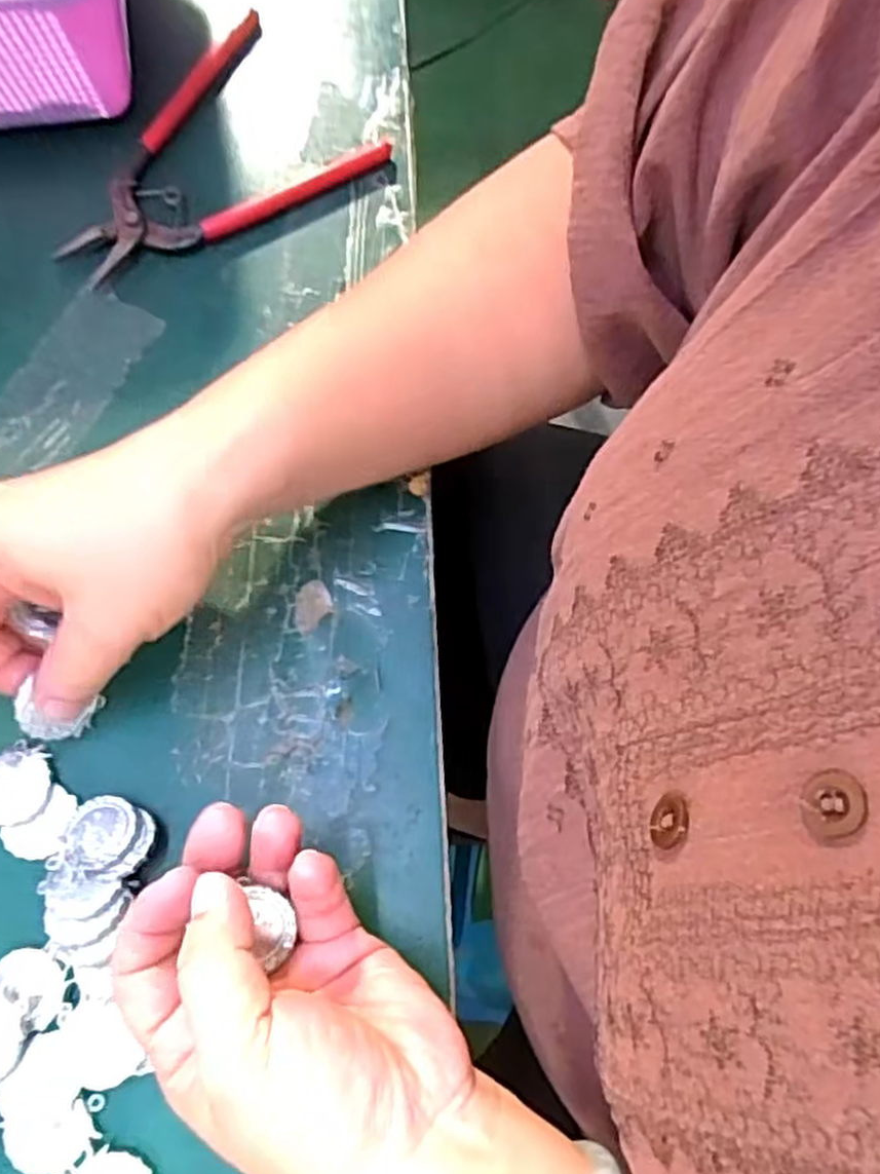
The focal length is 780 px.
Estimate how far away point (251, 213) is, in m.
0.354
